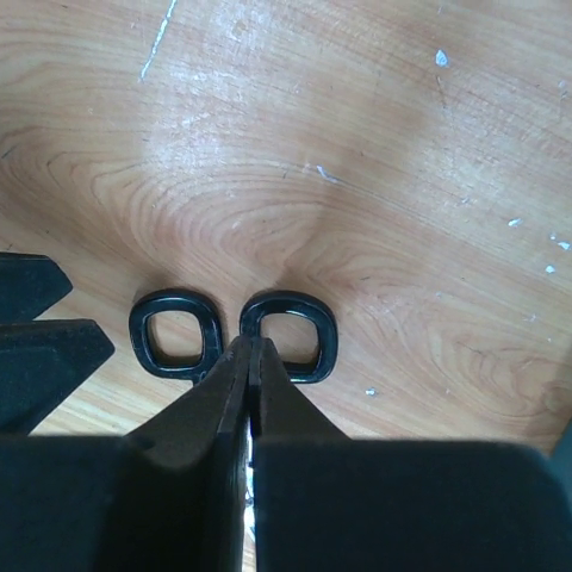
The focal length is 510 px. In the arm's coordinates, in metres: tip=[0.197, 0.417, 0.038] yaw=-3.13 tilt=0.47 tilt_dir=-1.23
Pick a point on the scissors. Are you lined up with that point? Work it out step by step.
Scissors: pixel (175, 298)
Where the gripper would land: (262, 326)
Offset right in the image: about -0.028 m
Offset up in the image: about 0.007 m
Image right, in the arm's axes = (cos(yaw), sin(yaw)) = (cos(-3.13), sin(-3.13)) = (-1.000, -0.012)
Image up, in the arm's axes = (-sin(yaw), cos(yaw)) = (0.012, -1.000)
Move = offset right * image right + offset up * image up = -0.028 * (-1.000, -0.012) + 0.007 * (0.012, -1.000) = (0.028, -0.007) m
Target = tip + move = (0.197, 0.417) + (0.028, -0.007) = (0.225, 0.410) m
Distance to move = sqrt(0.028^2 + (-0.007)^2) = 0.029 m
Lined up (within 0.02 m)? 0.029 >= 0.02, so no
